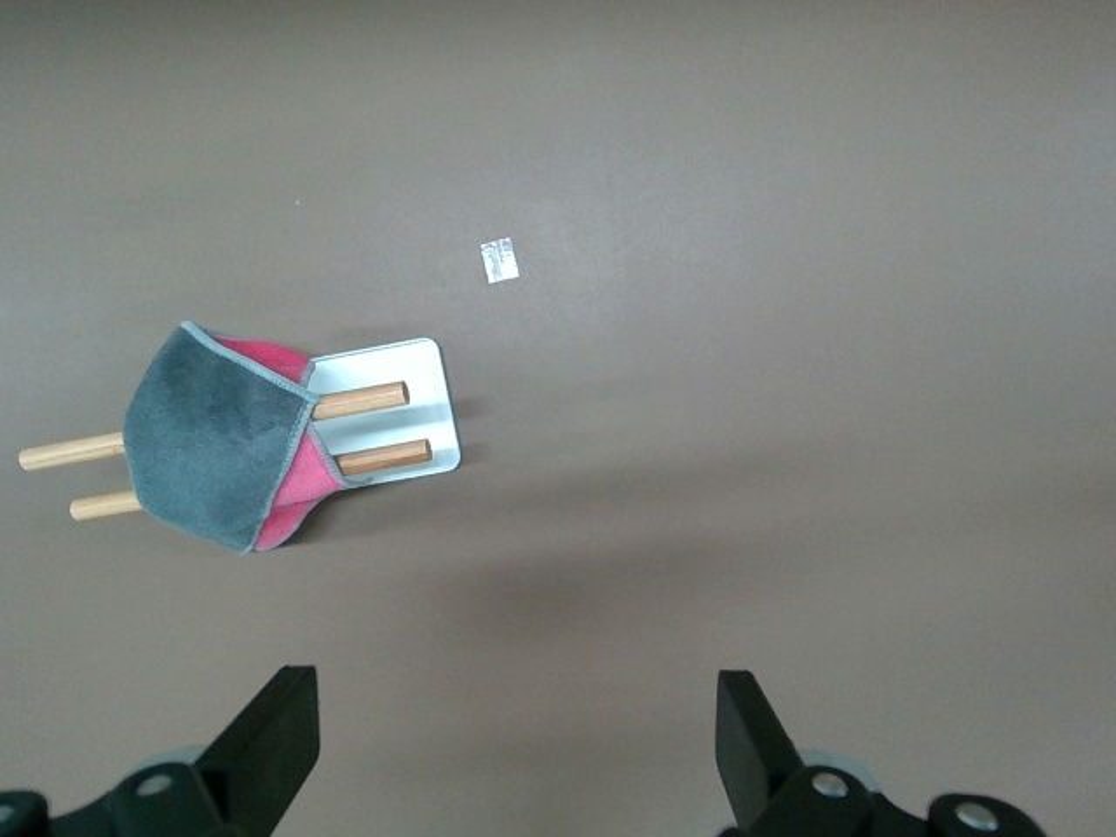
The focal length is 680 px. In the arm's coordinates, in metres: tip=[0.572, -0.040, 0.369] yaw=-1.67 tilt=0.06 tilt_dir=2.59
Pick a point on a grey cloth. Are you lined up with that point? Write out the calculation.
Grey cloth: pixel (215, 426)
Going straight down, the gripper lands at: (563, 435)
Offset right in the image ~ -0.208 m
Offset up in the image ~ 0.030 m
Image right, in the arm's axes = (cos(yaw), sin(yaw)) = (cos(-1.67), sin(-1.67)) = (-0.099, -0.995)
Image up, in the arm's axes = (-sin(yaw), cos(yaw)) = (0.995, -0.099)
Move = offset right * image right + offset up * image up = -0.208 * (-0.099, -0.995) + 0.030 * (0.995, -0.099) = (0.050, 0.204) m
New position = tip + move = (0.572, -0.040) + (0.050, 0.204) = (0.622, 0.164) m
Distance to move = sqrt(0.050**2 + 0.204**2) = 0.210 m
Lined up (within 0.02 m)? 0.210 >= 0.02, so no
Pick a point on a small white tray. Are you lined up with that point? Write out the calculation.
Small white tray: pixel (412, 361)
Going straight down, the gripper lands at: (563, 435)
Offset right in the image ~ -0.117 m
Offset up in the image ~ 0.061 m
Image right, in the arm's axes = (cos(yaw), sin(yaw)) = (cos(-1.67), sin(-1.67)) = (-0.099, -0.995)
Image up, in the arm's axes = (-sin(yaw), cos(yaw)) = (0.995, -0.099)
Move = offset right * image right + offset up * image up = -0.117 * (-0.099, -0.995) + 0.061 * (0.995, -0.099) = (0.072, 0.110) m
New position = tip + move = (0.572, -0.040) + (0.072, 0.110) = (0.644, 0.070) m
Distance to move = sqrt(0.072**2 + 0.110**2) = 0.131 m
Lined up (within 0.02 m)? 0.131 >= 0.02, so no
